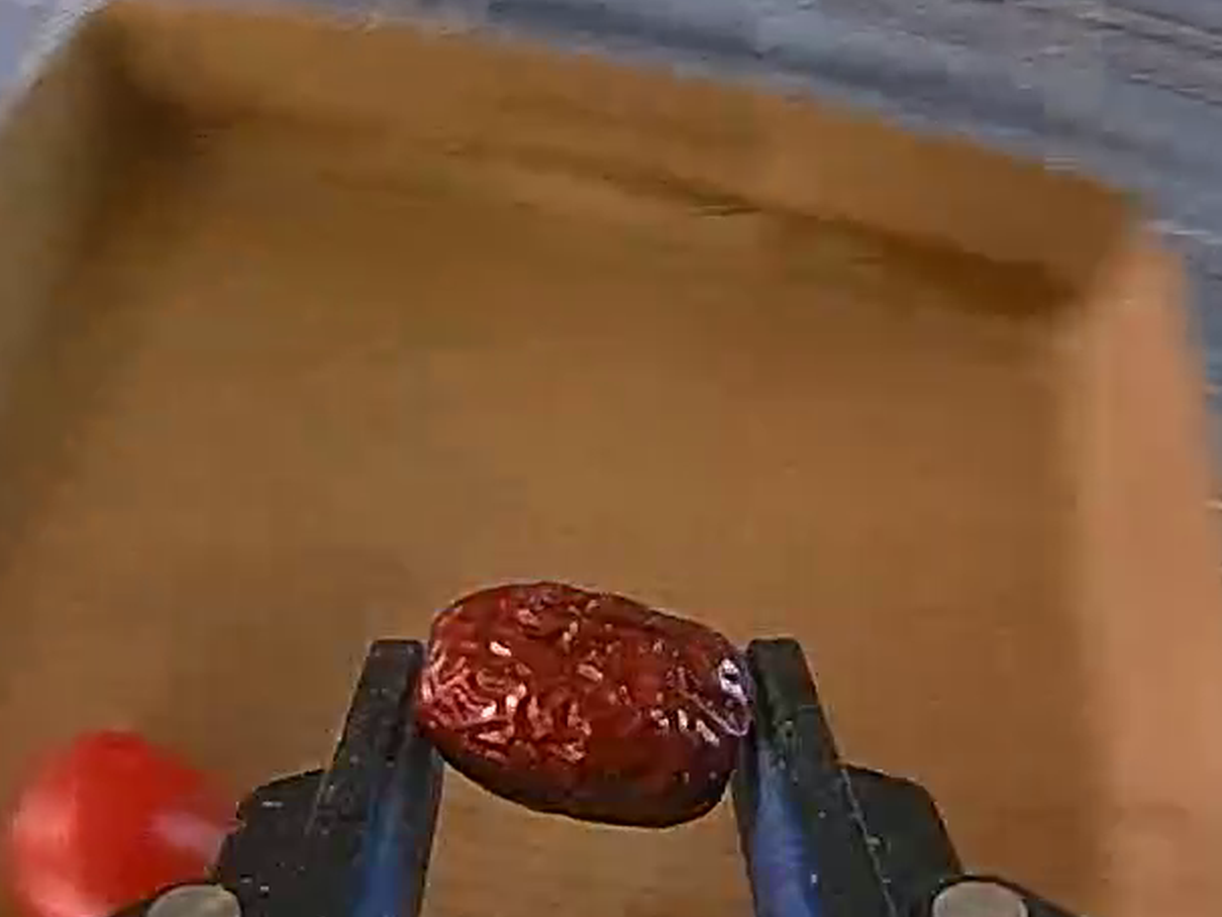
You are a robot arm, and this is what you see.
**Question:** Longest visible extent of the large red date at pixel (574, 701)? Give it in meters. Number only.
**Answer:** 0.03

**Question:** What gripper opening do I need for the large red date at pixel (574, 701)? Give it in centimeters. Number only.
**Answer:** 2

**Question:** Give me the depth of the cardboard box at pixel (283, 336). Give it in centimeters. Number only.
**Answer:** 21

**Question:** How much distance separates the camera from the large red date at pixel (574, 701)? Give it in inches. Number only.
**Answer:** 4

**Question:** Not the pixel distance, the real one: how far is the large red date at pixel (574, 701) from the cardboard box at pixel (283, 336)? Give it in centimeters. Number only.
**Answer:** 12

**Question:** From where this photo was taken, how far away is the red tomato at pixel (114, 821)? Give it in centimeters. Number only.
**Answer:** 13

